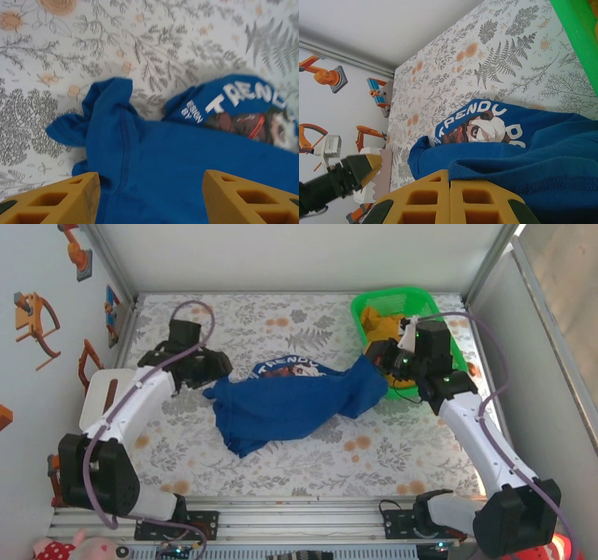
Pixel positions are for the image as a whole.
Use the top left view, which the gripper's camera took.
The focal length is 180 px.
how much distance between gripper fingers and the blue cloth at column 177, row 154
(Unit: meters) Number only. 0.111
